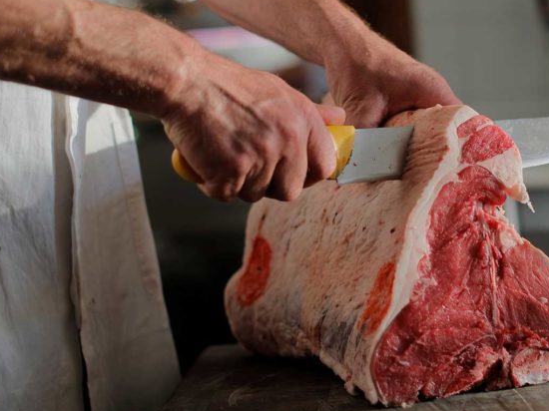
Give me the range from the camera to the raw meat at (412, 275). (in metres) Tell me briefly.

1.094 meters or so.

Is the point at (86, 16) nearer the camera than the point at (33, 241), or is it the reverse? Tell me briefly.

Should be the point at (86, 16).

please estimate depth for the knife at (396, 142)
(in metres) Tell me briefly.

Approximately 1.165 meters.

